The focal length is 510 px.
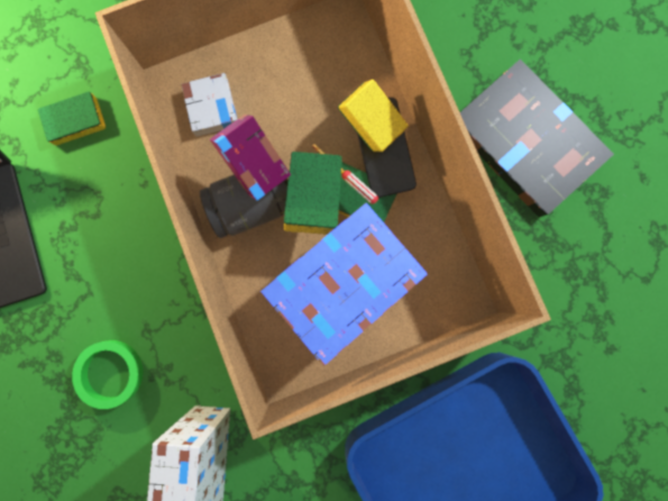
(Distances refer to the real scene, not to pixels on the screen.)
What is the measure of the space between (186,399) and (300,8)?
66.7 centimetres

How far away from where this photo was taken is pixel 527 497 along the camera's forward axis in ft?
2.630

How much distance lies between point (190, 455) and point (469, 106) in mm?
646

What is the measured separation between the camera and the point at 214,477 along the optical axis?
70.6 cm

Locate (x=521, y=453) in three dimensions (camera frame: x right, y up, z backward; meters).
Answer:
(0.286, -0.310, -0.807)

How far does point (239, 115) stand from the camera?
841 mm

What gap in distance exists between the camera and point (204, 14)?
76.6 centimetres

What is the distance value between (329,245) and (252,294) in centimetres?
19.1

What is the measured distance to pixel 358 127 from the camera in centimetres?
76.0

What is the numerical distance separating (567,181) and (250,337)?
0.552 metres

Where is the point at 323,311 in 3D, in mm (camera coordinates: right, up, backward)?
(-14, -81, -681)

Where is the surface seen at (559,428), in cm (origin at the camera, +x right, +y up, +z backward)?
(33.1, -26.1, -77.7)

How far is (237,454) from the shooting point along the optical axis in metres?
0.796

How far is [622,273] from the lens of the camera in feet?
2.757

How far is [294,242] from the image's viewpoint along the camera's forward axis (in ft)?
2.707

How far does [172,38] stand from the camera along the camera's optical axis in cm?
79.3

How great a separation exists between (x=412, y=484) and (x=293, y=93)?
0.648 metres
